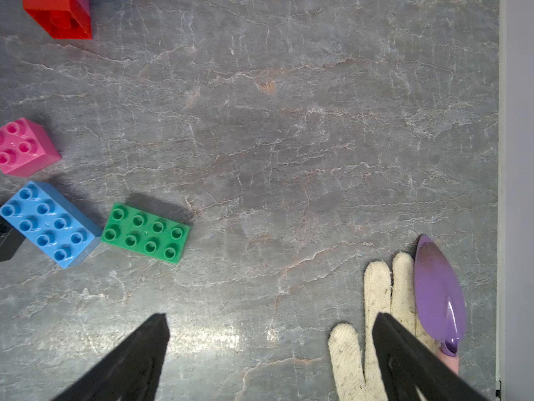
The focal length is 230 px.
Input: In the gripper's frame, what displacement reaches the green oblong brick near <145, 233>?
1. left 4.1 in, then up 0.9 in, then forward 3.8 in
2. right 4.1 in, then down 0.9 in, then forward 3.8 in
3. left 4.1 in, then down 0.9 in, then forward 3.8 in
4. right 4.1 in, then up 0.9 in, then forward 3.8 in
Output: 3
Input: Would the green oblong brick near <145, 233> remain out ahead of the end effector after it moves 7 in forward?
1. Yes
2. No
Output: 2
